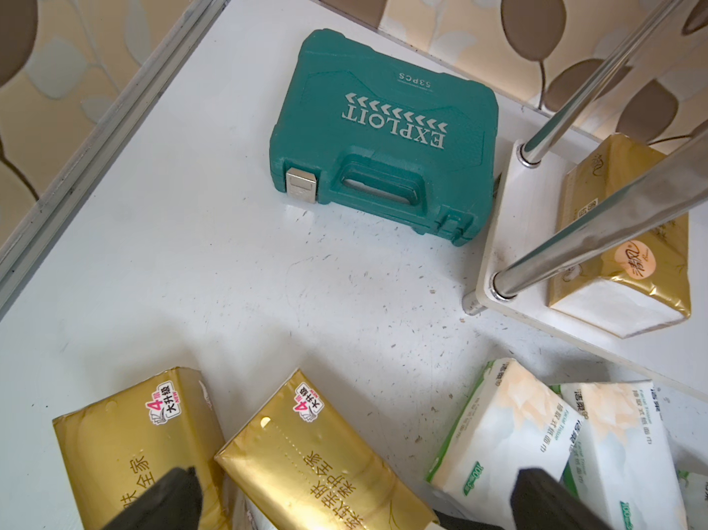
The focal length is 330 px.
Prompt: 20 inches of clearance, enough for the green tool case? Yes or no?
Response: yes

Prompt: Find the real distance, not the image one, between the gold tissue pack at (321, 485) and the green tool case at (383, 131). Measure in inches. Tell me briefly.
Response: I get 12.8 inches.

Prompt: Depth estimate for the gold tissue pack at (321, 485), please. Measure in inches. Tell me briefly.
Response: Close to 9.5 inches.

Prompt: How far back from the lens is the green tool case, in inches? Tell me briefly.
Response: About 14.2 inches from the camera.

